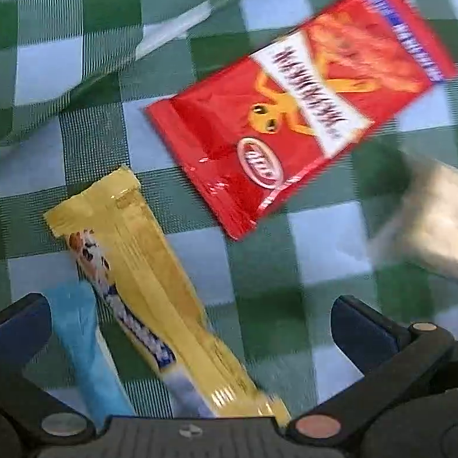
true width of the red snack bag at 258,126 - 5.3cm
